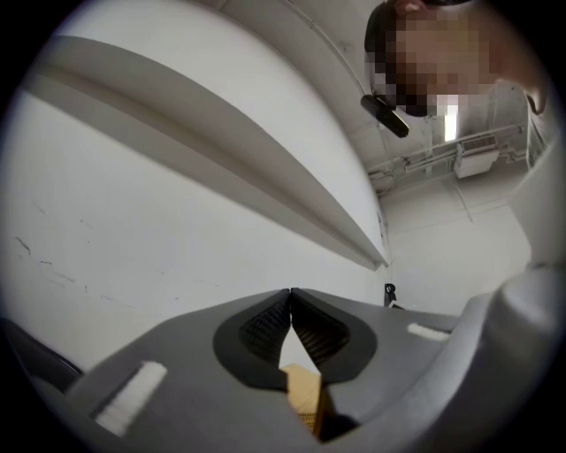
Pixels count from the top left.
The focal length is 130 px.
Is the spot at pixel x=340, y=157 nearer the camera than the spot at pixel x=380, y=218, or is it the reverse?
Options: the spot at pixel x=340, y=157 | the spot at pixel x=380, y=218
the spot at pixel x=340, y=157

Does the spot at pixel x=314, y=180 appear deeper in the image than the spot at pixel x=217, y=193?
Options: No | Yes
Yes

how about the spot at pixel x=310, y=245, is it farther than 12 inches from the camera
Options: Yes | No
Yes

The spot at pixel x=381, y=137 is less than 26 inches from camera, true?
Options: No | Yes
No

